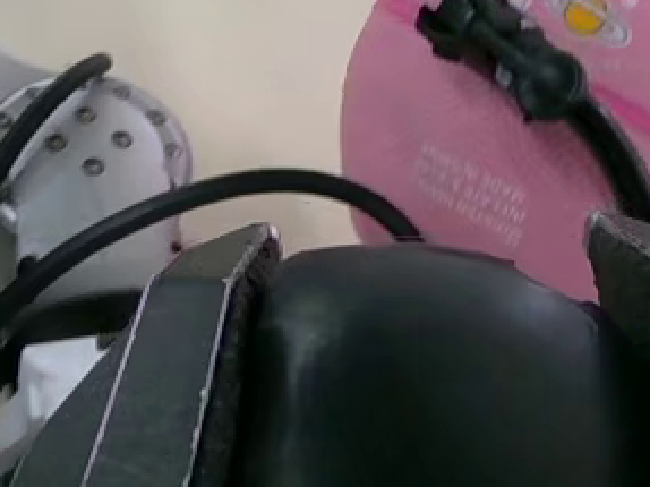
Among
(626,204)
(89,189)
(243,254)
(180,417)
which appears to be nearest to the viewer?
(180,417)

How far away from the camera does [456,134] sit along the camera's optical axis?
220 millimetres

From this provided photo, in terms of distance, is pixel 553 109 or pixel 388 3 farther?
pixel 388 3

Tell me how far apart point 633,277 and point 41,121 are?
0.185 meters

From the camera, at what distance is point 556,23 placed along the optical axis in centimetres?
20.5

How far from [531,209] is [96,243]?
4.03 inches

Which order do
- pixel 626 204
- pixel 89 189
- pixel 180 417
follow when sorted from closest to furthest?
pixel 180 417 → pixel 626 204 → pixel 89 189

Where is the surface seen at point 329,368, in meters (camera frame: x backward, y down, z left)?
(-0.073, 0.010, 0.000)

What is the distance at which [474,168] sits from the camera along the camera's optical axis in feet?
0.715

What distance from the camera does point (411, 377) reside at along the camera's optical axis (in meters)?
0.072

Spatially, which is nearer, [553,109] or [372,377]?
[372,377]

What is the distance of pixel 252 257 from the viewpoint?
0.088 metres

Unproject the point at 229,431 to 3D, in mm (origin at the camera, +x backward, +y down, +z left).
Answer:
(-71, 15, 8)

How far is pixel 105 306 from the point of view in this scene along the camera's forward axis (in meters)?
0.214

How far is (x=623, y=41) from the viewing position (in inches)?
7.87

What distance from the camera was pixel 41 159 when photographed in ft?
0.765

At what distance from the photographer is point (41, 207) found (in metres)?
0.228

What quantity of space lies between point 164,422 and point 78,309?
6.07 inches

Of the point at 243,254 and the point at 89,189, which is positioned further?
the point at 89,189

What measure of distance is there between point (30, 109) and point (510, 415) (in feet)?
0.632

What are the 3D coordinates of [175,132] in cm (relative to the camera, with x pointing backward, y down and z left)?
(-25.4, -3.2, 4.3)

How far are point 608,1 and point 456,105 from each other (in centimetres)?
4.4
